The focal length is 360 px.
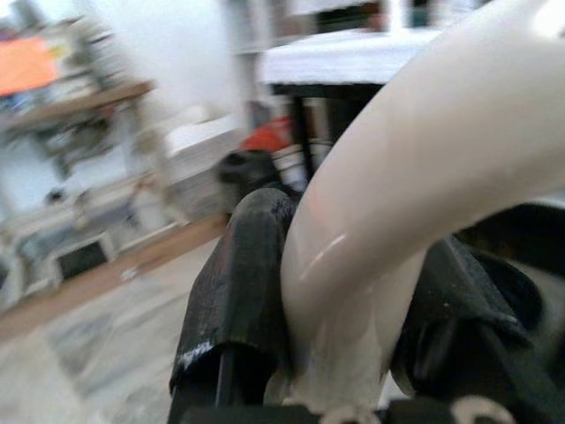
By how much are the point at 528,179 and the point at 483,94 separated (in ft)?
0.054

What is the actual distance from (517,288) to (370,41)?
68.0cm

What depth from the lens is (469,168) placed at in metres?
0.060

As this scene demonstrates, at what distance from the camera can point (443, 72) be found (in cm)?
6.6

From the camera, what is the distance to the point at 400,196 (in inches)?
2.73

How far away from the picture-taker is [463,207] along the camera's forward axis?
0.211 ft

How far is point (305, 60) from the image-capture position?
1.045 metres

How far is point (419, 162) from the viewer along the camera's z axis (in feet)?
0.218

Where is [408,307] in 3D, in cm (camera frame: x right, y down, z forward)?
(2.3, 1.9, 6.8)

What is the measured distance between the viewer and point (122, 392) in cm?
96.8

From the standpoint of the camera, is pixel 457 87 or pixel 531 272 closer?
pixel 457 87

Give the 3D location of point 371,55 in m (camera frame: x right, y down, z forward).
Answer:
(0.216, -0.377, 0.889)

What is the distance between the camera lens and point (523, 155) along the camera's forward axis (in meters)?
0.057

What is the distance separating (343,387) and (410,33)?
0.988m

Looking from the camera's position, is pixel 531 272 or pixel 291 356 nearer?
pixel 291 356

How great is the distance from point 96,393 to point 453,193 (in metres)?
1.177

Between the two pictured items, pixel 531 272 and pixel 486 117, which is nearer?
pixel 486 117

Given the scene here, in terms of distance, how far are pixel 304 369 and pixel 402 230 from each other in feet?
0.104

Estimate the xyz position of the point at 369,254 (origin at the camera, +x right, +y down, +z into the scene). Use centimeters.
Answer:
(1.6, 0.9, 6.8)

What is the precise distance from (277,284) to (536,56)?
0.184 ft

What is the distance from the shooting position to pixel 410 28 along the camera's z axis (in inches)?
37.69
